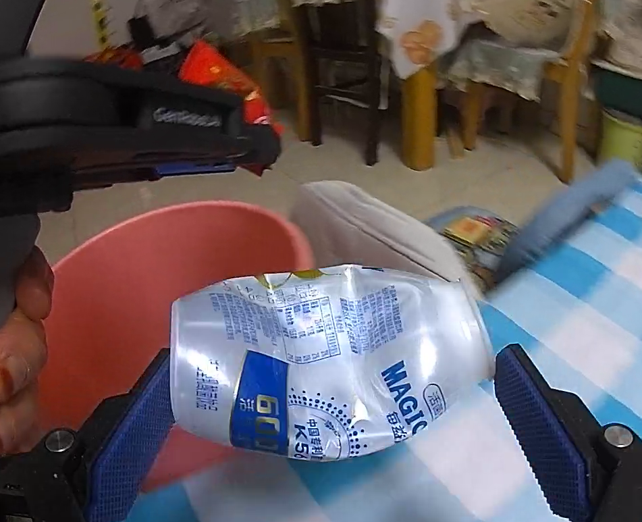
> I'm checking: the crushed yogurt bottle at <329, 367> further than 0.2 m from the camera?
no
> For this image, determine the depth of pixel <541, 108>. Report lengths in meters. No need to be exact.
1.6
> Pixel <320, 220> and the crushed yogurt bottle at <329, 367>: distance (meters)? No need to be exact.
0.3
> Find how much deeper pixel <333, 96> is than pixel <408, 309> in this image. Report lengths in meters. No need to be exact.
1.4
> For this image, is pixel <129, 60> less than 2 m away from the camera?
no
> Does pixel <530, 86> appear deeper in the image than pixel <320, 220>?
yes
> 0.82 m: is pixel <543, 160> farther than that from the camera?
yes
